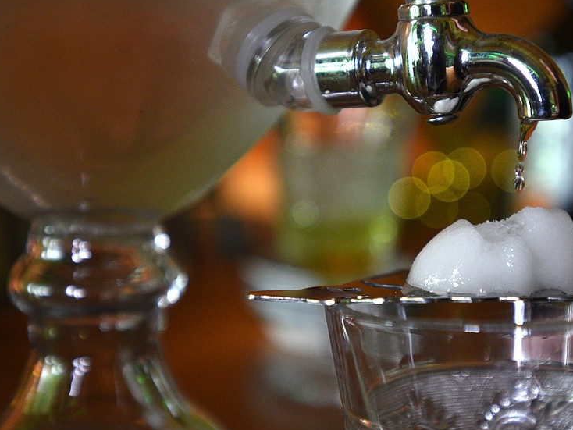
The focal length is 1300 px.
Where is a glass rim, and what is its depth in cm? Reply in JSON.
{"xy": [544, 325], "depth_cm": 27.6}
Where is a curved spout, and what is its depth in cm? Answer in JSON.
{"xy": [517, 75], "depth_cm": 28.4}
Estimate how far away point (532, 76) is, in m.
0.282
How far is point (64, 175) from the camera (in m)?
0.365
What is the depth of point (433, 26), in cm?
29.1
